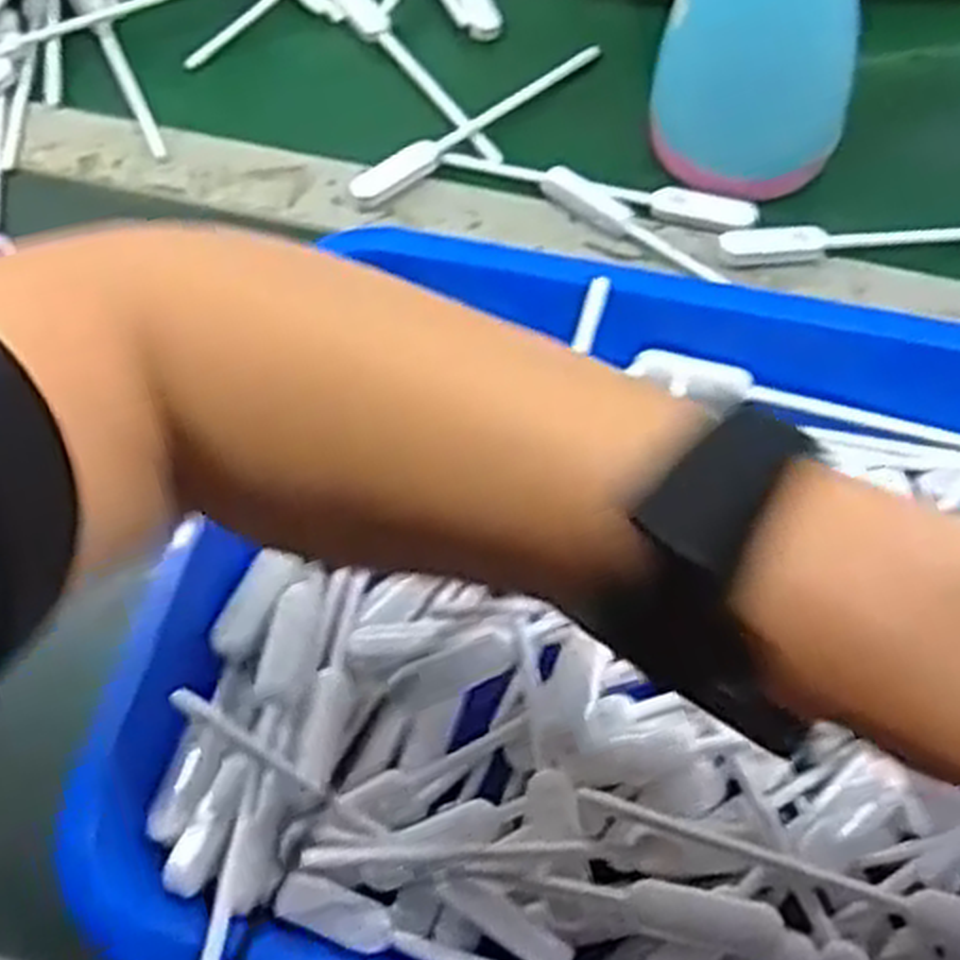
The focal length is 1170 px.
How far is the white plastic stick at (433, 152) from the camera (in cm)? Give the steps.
Edge pixels: (352, 200), (601, 54)
Physical span ≈ 13.7 cm
Span in the image = √((601 - 352)² + (200 - 54)²) = 289 px
Distance from the camera = focal length · physical span / span in the image = 1170 · 13.7 / 289 = 55.5 cm
